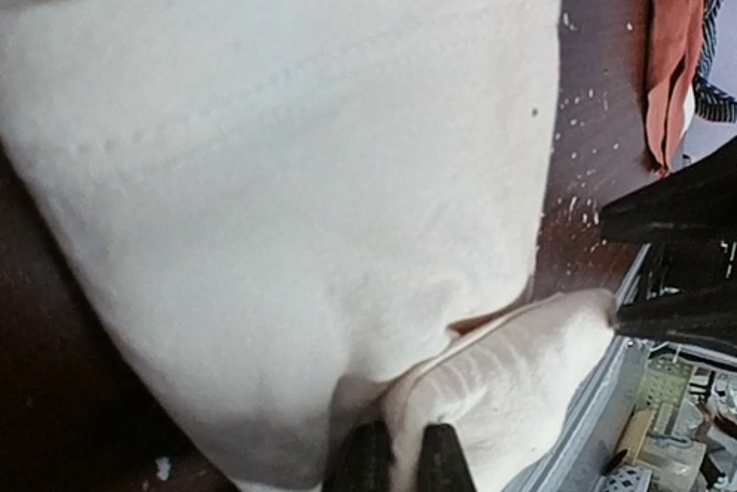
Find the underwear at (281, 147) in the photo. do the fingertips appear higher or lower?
lower
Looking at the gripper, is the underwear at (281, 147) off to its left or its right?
left
